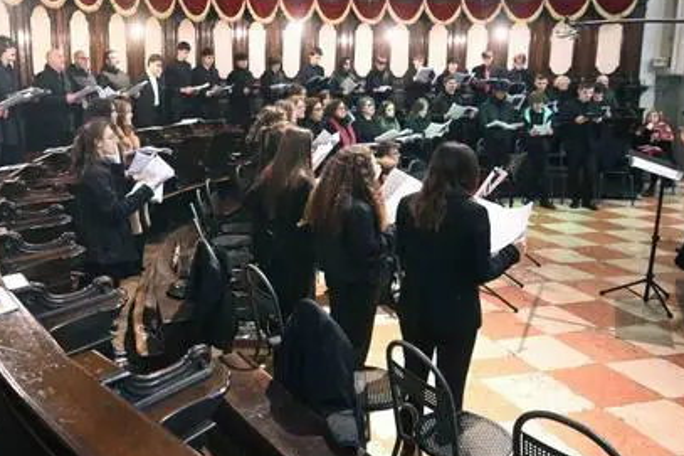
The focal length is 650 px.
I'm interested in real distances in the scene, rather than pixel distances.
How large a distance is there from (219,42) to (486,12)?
5.70 metres

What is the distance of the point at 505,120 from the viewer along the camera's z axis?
10384mm

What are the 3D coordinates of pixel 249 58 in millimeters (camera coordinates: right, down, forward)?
(-1903, -3406, 12779)

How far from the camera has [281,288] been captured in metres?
4.23

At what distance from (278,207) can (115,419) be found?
2807mm

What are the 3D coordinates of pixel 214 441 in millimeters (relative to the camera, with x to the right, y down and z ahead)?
(-438, 705, 2167)

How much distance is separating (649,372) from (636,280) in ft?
6.71

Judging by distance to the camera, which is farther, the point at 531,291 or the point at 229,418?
the point at 531,291

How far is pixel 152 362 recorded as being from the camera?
345 cm

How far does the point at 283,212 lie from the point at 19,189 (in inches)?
87.5

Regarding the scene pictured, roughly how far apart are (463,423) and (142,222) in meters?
3.45

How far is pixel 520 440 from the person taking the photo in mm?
2253

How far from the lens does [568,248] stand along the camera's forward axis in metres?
8.04

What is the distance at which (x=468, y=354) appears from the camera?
3.47m

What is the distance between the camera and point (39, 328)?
1624 millimetres

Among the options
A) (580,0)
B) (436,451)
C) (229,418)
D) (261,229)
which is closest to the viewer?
(229,418)

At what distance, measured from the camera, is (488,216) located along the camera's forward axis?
10.7ft

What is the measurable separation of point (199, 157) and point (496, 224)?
5.31 m

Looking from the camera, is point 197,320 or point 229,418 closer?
point 229,418

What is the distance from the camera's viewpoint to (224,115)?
33.1 ft

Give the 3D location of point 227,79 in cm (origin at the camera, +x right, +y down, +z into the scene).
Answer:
(-196, -249, 1065)

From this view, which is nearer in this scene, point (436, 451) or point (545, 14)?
point (436, 451)

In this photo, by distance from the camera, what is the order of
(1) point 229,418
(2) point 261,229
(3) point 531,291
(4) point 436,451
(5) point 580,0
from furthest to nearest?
(5) point 580,0, (3) point 531,291, (2) point 261,229, (4) point 436,451, (1) point 229,418
